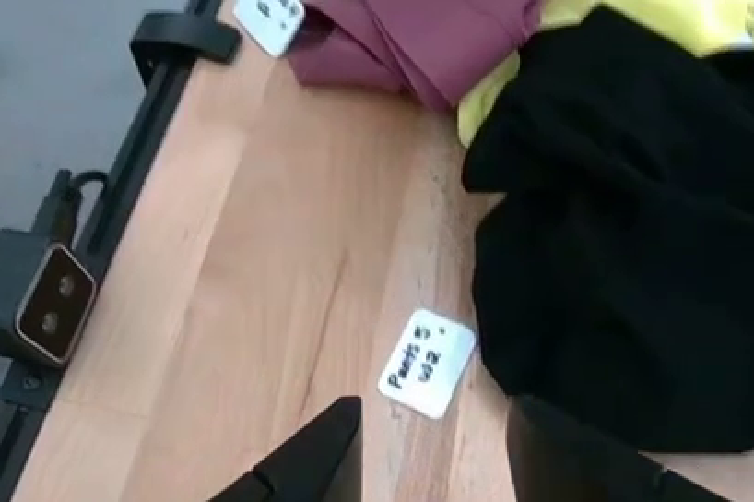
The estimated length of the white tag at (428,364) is 5 centimetres.
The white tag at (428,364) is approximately 3 centimetres in width.
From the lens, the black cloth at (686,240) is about 23 centimetres away.
